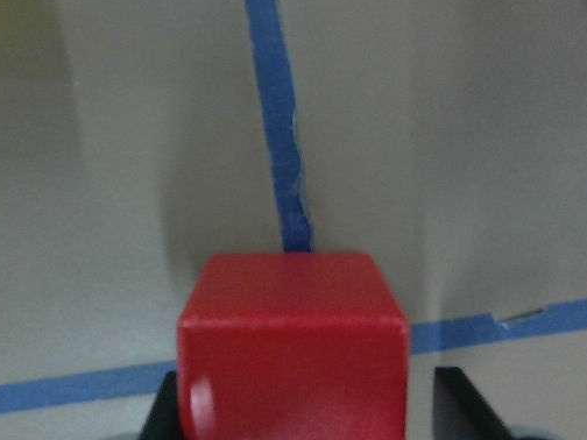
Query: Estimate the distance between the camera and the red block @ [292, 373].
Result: ~11.3 centimeters.
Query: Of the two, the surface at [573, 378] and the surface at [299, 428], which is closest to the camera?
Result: The surface at [299, 428].
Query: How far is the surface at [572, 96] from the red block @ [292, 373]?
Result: ~10.9 centimeters.
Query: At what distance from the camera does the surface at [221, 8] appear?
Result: ~14.3 centimeters.
